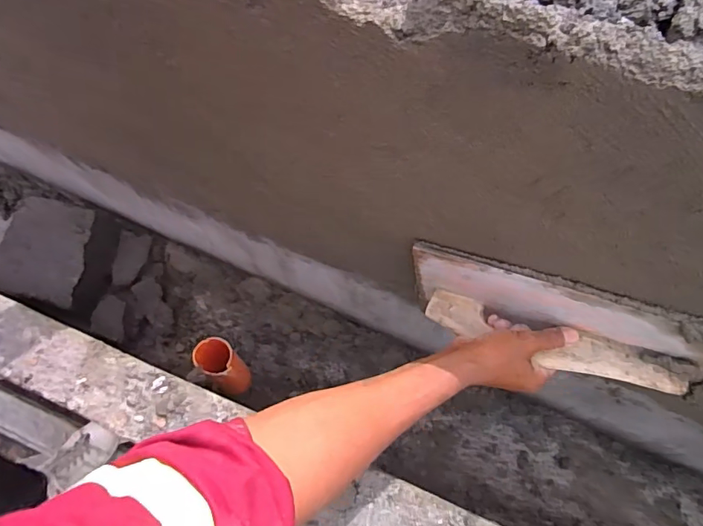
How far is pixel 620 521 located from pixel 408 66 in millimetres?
824

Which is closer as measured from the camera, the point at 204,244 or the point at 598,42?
the point at 598,42

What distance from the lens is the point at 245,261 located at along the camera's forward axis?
86.2cm

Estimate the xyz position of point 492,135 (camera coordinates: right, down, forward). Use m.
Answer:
(0.104, -0.094, 0.352)

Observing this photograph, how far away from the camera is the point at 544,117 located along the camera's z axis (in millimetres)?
318

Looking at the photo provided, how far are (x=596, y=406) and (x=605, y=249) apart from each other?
1.344 feet

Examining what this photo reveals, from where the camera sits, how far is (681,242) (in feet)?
1.163

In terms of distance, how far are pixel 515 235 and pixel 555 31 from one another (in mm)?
200

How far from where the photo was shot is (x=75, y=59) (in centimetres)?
51.5

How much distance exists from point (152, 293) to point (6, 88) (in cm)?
39.2

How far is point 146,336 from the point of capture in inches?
35.45

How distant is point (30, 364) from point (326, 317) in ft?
1.465

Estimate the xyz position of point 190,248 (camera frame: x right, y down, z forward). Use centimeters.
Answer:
(-30.9, -2.8, 93.2)

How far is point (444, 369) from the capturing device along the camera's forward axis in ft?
1.492

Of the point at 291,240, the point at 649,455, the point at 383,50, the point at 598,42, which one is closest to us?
the point at 598,42

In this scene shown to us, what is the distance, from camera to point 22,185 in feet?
3.307

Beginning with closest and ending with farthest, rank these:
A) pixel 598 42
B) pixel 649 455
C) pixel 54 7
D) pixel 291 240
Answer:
1. pixel 598 42
2. pixel 54 7
3. pixel 291 240
4. pixel 649 455

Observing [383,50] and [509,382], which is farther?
[509,382]

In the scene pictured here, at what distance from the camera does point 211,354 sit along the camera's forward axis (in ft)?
2.337

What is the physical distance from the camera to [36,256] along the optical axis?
86.4 cm

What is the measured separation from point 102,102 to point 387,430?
19.36 inches

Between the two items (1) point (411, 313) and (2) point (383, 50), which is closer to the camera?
(2) point (383, 50)

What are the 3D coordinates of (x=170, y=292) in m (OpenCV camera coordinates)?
(-0.348, 0.057, 0.938)
